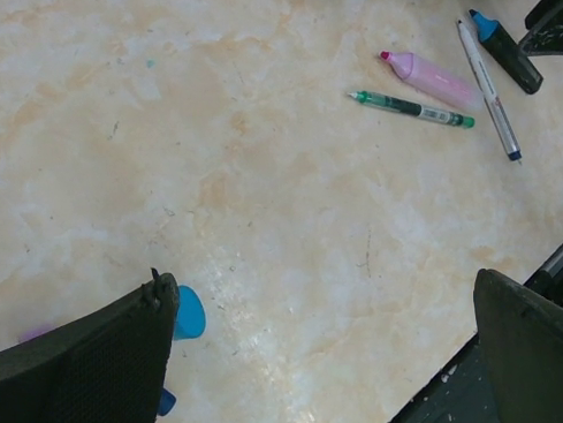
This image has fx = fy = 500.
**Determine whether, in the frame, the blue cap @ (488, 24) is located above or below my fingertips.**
Above.

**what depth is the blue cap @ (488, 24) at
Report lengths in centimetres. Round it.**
44 centimetres.

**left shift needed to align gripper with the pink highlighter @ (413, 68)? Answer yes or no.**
No.

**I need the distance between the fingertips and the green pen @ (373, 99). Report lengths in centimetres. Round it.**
24 centimetres.

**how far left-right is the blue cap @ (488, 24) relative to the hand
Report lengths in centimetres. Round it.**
14 centimetres right.

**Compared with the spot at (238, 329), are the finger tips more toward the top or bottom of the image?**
Top.

